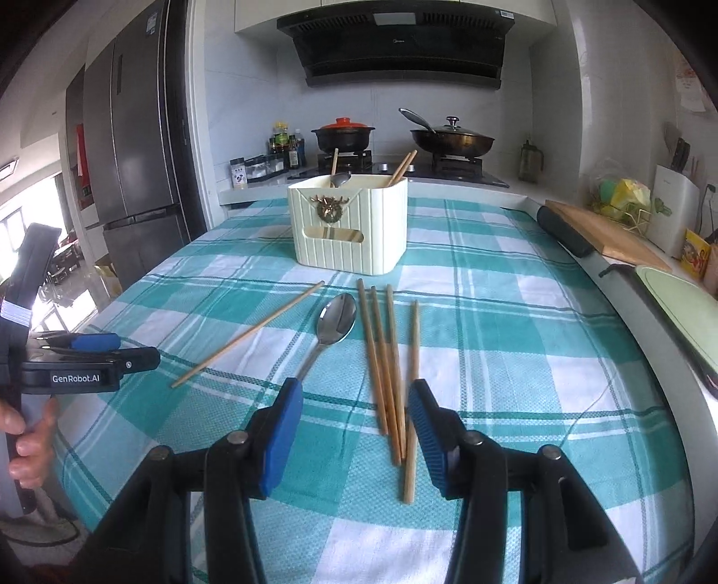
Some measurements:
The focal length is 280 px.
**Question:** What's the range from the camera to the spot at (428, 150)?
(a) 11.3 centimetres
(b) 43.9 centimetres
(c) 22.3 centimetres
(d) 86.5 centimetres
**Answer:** d

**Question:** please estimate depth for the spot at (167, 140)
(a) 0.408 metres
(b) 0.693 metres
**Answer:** b

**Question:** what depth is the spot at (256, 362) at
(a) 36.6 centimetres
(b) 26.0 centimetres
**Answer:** b

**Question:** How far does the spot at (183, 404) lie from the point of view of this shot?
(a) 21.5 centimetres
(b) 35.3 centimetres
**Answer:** a

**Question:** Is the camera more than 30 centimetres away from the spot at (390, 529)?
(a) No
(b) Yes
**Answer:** a

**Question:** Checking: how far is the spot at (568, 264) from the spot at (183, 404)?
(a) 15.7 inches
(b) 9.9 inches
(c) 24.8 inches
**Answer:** c

